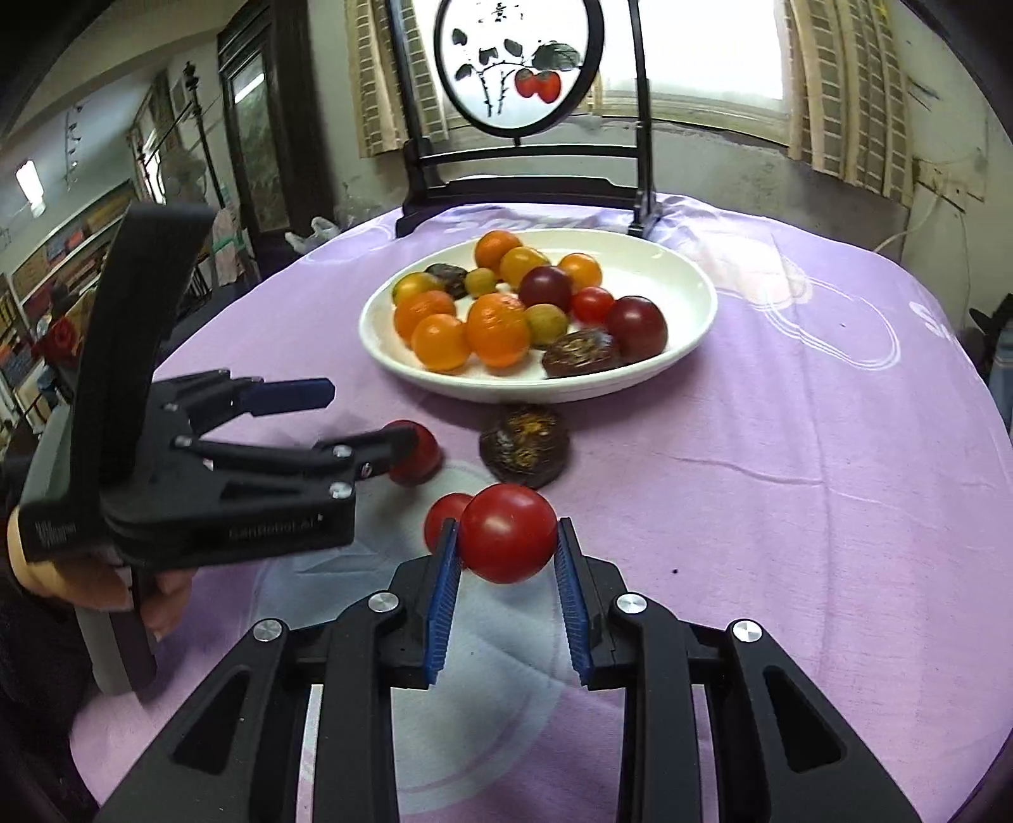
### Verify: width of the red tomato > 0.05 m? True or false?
false

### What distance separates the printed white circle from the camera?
Depth: 0.119 m.

